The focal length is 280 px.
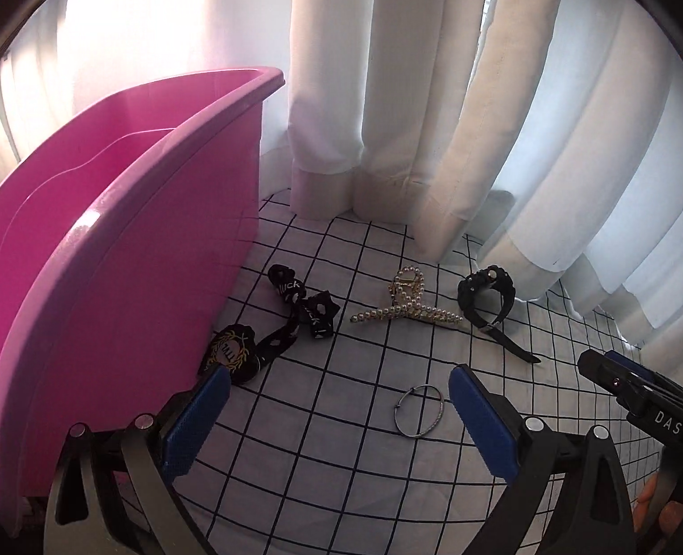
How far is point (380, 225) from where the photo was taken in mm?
358

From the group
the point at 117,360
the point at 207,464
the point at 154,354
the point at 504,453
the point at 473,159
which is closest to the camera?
the point at 504,453

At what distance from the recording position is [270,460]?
0.596 feet

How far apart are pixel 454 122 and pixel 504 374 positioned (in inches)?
10.77

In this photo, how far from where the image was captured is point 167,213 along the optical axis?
120mm

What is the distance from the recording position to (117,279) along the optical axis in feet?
0.295

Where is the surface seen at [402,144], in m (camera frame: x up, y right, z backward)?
(0.146, 0.067, -0.273)

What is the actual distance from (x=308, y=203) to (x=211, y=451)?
0.289 m

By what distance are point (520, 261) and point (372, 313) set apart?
18.9 cm

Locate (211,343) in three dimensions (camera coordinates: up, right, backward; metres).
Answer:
(-0.061, -0.123, -0.234)

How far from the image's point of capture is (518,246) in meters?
0.268

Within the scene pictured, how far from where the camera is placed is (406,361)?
0.821 ft

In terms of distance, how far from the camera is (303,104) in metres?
0.235

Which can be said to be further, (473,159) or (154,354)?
(473,159)

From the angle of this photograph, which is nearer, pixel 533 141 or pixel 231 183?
pixel 231 183

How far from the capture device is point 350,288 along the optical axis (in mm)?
293

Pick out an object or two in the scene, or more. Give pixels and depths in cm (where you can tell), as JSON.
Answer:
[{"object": "thin silver bangle", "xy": [418, 409]}, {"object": "black watch", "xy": [487, 293]}, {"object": "gold-embroidered badge", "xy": [232, 353], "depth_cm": 22.0}, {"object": "pink tub", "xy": [116, 267], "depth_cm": 8.8}, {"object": "white grid-pattern cloth", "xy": [321, 441], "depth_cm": 19.8}]

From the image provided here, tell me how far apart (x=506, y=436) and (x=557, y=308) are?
38.3 centimetres
